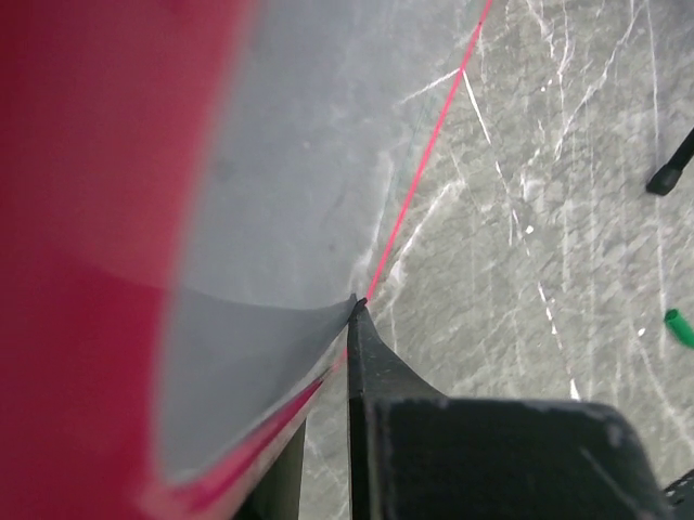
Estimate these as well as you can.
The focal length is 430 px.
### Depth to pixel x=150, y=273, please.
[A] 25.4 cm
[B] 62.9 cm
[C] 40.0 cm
A

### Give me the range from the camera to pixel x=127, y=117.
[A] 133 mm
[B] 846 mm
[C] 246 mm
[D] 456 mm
C

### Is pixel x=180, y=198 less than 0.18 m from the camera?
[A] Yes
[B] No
B

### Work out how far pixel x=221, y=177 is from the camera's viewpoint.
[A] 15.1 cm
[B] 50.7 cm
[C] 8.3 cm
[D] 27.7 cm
D

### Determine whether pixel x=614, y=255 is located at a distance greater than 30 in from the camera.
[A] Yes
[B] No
B

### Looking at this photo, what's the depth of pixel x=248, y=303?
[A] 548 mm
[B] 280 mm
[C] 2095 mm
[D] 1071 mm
B

